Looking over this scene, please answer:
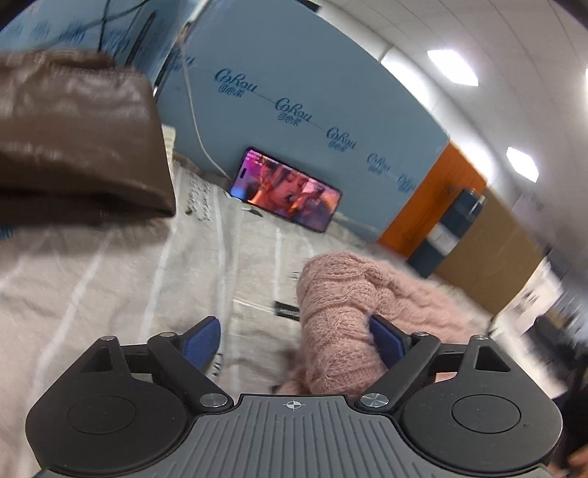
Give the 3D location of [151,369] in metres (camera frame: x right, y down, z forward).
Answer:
(-0.050, 0.040, 0.079)

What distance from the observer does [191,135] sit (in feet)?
0.973

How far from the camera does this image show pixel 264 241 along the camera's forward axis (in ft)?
0.903

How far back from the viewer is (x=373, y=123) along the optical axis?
1.156ft

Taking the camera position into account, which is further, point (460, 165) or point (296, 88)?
point (460, 165)

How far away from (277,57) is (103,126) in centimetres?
21.7

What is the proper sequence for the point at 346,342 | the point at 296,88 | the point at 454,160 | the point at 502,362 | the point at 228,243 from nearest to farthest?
1. the point at 502,362
2. the point at 346,342
3. the point at 228,243
4. the point at 296,88
5. the point at 454,160

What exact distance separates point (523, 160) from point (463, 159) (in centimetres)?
448.4

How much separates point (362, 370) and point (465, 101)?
4.652m

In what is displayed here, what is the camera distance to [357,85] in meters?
0.310

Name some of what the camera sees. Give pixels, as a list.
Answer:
- pink sweater [368,305]

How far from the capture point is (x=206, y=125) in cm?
29.5

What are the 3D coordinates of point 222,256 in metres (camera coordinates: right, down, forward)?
(-0.060, 0.002, 0.212)

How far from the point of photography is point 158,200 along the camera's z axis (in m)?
0.173

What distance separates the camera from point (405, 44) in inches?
107.90

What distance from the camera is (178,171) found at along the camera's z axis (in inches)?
10.96

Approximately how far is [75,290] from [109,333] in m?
0.031

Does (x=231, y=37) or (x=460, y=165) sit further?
(x=460, y=165)
